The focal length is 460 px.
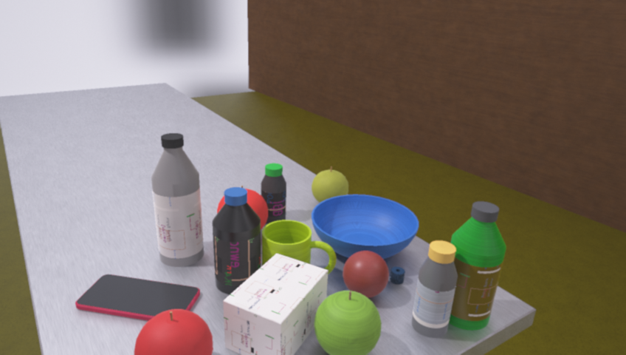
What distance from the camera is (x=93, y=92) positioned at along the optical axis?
5.410 feet

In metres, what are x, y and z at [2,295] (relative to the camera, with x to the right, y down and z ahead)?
(-1.285, 0.488, 1.918)

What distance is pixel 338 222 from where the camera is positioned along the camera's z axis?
0.800m

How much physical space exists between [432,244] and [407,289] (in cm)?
13.5

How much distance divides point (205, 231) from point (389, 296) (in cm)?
33.1

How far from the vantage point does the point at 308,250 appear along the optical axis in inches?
24.92

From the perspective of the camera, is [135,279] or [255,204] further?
[255,204]

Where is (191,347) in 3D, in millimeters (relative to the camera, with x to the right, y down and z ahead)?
(-121, 169, 461)

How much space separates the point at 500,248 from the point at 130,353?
446 mm

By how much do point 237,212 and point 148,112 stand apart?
3.186 feet

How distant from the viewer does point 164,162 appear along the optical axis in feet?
2.095

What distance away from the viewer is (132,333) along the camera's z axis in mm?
558

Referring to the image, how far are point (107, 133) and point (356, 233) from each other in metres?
0.796

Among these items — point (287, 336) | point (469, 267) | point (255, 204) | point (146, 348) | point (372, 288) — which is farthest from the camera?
point (255, 204)

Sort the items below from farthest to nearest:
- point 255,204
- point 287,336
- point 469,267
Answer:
1. point 255,204
2. point 469,267
3. point 287,336

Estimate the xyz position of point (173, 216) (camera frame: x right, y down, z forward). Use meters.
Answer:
(-0.197, 0.055, 0.654)

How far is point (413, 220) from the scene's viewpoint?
752 millimetres

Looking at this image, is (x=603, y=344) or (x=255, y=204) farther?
(x=603, y=344)

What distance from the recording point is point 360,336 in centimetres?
49.8

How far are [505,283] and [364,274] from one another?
177.0 centimetres

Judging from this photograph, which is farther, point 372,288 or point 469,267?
point 372,288

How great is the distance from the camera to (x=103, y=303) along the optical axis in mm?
593

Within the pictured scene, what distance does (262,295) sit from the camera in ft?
1.726
